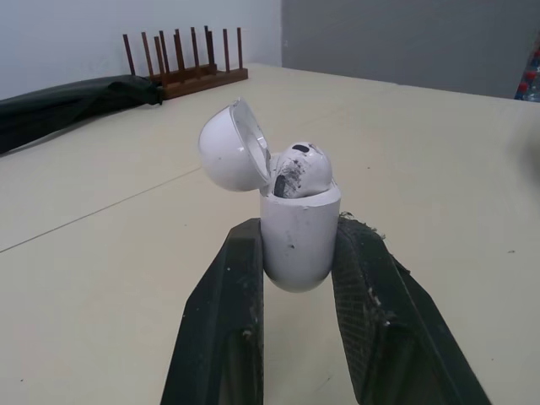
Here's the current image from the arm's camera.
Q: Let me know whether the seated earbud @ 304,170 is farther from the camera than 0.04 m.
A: yes
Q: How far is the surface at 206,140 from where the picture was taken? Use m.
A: 0.077 m
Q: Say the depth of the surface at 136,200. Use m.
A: 0.284 m
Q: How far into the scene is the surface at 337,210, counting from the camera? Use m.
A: 0.081 m
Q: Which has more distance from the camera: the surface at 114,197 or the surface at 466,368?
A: the surface at 114,197
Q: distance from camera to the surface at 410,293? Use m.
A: 0.065 m
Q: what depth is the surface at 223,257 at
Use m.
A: 0.072 m
